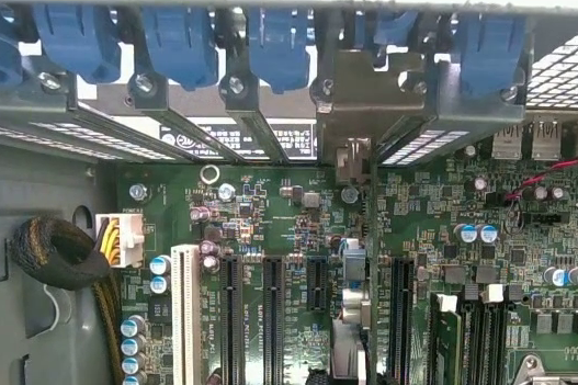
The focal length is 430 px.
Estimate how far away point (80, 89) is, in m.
0.10
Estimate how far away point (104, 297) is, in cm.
19.9
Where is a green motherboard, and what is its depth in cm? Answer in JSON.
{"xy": [276, 203], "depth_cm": 20.6}
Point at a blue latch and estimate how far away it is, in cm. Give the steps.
Pixel: (276, 40)
Edge pixels: (249, 51), (305, 50)
Span in the image = √((305 - 249)² + (51 - 50)²) = 56 px
True span ≈ 1.1 cm
Distance = focal length × true span / span in the image = 430 × 1.1 / 56 = 8.4 cm
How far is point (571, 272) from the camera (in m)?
0.21
